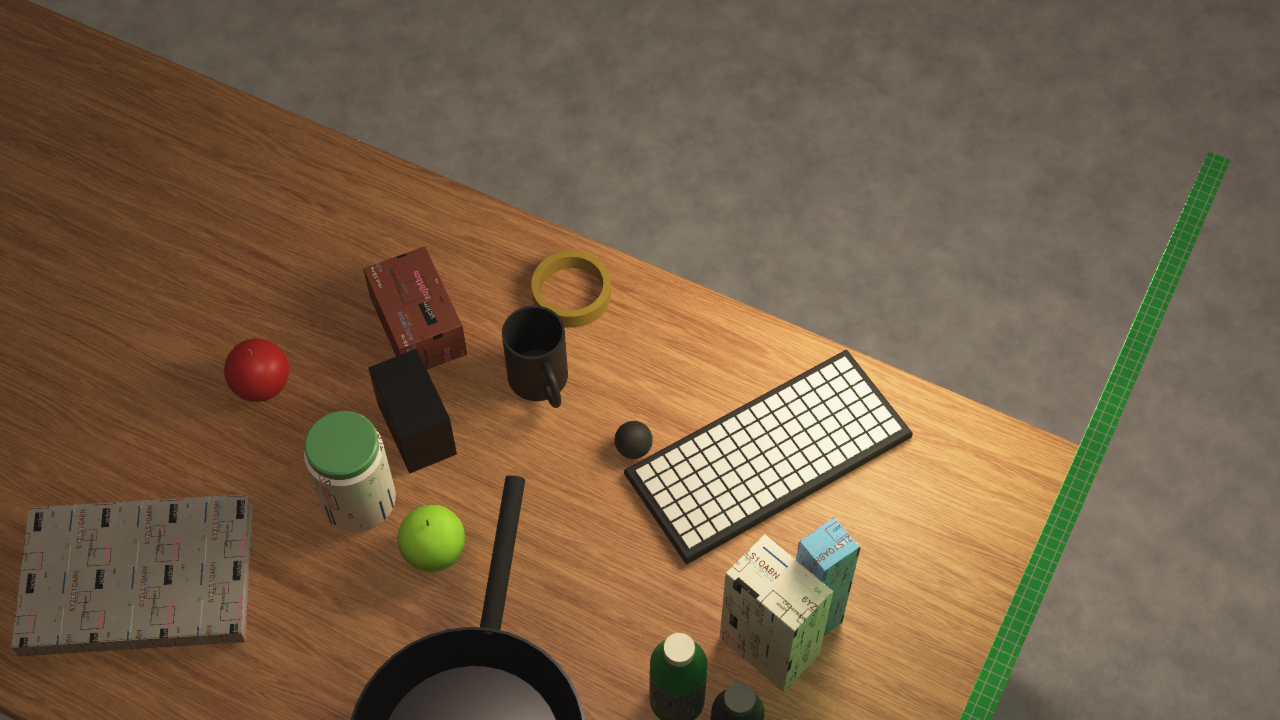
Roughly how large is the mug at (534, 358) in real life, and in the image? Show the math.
True size ~ 10.9 cm
Edge pixels: (531, 306), (538, 400)
Apparent size = sqrt((538 - 531)**2 + (400 - 306)**2) = 94 px
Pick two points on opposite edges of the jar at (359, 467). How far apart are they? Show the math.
True size ~ 7.9 cm
Edge pixels: (313, 483), (386, 459)
Apparent size = sqrt((386 - 313)**2 + (483 - 459)**2) = 77 px
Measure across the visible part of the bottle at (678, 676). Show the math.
True size ~ 5.5 cm
Edge pixels: (650, 676), (706, 676)
Apparent size = 706 - 650 = 56 px
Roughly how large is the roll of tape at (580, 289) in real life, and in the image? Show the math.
True size ~ 9.7 cm
Edge pixels: (532, 289), (610, 289)
Apparent size = 610 - 532 = 78 px
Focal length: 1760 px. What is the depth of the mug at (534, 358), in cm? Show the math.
Depth = focal length * true size / apparent size = 1760 * 10.9 / 94 = 204.1 cm
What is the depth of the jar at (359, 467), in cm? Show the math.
Depth = focal length * true size / apparent size = 1760 * 7.9 / 77 = 180.6 cm
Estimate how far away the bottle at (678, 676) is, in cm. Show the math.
Depth = focal length * true size / apparent size = 1760 * 5.5 / 56 = 172.9 cm
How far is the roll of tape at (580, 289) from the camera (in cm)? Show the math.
Depth = focal length * true size / apparent size = 1760 * 9.7 / 78 = 218.9 cm
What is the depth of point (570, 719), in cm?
178.9
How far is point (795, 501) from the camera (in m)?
1.940
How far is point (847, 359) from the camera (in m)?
2.026
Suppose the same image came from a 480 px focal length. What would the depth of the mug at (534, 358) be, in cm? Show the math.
Depth = focal length * true size / apparent size = 480 * 10.9 / 94 = 55.7 cm
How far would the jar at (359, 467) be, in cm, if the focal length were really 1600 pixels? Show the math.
Depth = focal length * true size / apparent size = 1600 * 7.9 / 77 = 164.2 cm
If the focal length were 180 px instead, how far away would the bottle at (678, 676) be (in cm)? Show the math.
Depth = focal length * true size / apparent size = 180 * 5.5 / 56 = 17.7 cm
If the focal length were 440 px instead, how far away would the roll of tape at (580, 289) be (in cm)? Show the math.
Depth = focal length * true size / apparent size = 440 * 9.7 / 78 = 54.7 cm
